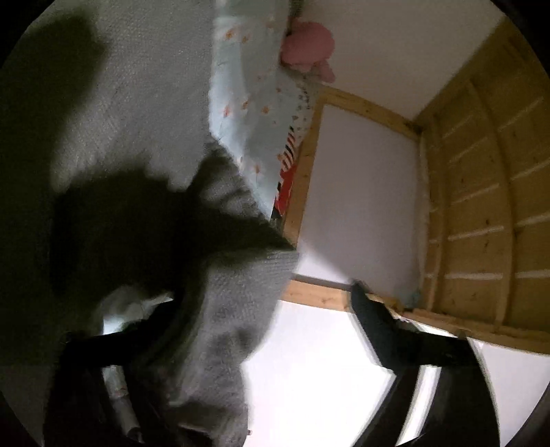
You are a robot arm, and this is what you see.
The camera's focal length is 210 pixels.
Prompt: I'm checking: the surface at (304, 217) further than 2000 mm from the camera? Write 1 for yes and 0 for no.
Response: 0

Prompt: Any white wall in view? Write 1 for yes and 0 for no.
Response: 1

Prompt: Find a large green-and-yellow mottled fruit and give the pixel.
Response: I can't tell, because I don't see any large green-and-yellow mottled fruit.

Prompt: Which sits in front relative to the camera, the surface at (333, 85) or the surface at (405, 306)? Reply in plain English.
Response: That would be the surface at (405, 306).

